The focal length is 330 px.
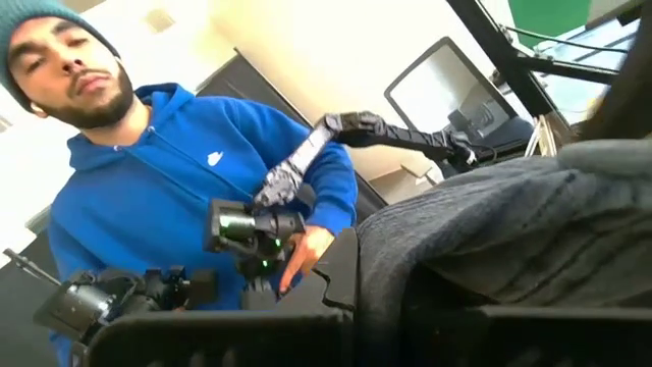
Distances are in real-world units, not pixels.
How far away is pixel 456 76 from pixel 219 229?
1.860 meters

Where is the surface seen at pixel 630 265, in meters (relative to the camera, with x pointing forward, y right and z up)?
(0.077, 0.071, -0.020)

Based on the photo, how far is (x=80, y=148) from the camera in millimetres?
661

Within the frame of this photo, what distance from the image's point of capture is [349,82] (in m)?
2.360

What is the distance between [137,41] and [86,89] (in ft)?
5.912

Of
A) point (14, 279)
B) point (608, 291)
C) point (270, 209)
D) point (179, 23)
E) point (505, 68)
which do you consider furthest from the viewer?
point (179, 23)

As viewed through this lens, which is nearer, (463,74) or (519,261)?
(519,261)

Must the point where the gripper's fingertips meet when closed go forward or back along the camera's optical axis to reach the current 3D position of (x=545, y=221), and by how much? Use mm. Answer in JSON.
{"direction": "back", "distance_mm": 32}

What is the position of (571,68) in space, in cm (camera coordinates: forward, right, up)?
(58.2, 42.7, 20.4)

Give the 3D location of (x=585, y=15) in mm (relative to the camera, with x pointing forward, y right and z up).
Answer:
(968, 753, 496)

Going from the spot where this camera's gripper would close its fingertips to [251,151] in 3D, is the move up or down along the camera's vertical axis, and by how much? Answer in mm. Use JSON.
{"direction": "up", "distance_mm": 88}

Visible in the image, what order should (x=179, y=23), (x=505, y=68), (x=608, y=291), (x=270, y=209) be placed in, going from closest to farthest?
(x=608, y=291), (x=270, y=209), (x=505, y=68), (x=179, y=23)

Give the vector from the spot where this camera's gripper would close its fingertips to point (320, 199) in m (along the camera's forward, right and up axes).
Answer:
(0.552, -0.032, -0.014)

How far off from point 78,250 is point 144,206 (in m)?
0.152

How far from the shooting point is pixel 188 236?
0.643m

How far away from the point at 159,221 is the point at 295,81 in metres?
1.995

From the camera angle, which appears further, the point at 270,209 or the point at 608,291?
the point at 270,209

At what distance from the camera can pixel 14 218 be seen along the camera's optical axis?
179.7 cm

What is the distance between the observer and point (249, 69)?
2284 mm

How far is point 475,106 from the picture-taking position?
1.967 meters

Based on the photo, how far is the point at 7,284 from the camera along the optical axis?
62.91 inches

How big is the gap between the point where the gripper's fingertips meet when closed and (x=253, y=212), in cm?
41.8

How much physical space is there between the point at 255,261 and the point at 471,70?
1.837m

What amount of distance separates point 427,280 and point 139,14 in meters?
2.616

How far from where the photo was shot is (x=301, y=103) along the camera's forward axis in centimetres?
251.8

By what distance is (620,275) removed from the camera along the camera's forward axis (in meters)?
0.078

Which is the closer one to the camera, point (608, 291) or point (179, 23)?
point (608, 291)
